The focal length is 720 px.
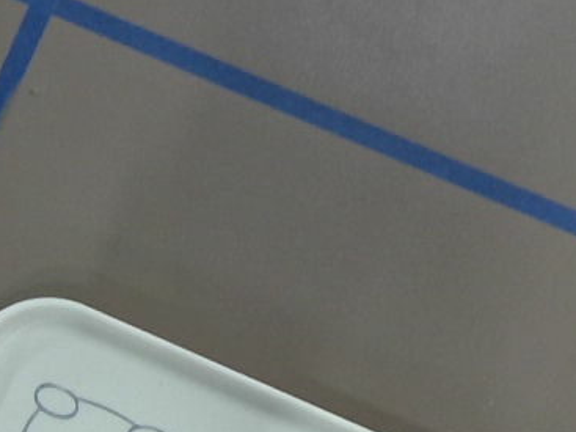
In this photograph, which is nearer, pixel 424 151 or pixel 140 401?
pixel 140 401

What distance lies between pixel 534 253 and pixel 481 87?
2.91 inches

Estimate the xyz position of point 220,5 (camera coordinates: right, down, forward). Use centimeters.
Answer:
(-2.9, -8.8, 31.1)

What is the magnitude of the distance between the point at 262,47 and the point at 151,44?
0.047 metres

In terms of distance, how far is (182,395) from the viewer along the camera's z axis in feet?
0.946

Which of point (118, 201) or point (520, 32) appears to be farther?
point (520, 32)

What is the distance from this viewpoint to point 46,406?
28.3cm

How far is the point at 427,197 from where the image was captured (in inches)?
12.21

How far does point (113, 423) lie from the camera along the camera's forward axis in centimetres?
28.5

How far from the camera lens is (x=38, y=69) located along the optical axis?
301mm

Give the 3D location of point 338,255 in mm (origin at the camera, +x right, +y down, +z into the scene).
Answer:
(21, 17, 304)

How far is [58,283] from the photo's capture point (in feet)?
0.960

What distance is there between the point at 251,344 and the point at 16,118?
5.33 inches

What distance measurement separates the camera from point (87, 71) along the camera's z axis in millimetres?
303

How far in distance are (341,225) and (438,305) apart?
5.3cm

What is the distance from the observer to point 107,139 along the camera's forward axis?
0.986 feet

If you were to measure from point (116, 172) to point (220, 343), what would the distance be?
0.273 feet

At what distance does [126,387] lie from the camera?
28.7 cm

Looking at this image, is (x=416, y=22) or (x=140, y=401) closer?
(x=140, y=401)

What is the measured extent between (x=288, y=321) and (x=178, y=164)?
0.080 meters

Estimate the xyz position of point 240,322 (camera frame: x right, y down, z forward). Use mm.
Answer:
(-20, 44, 298)
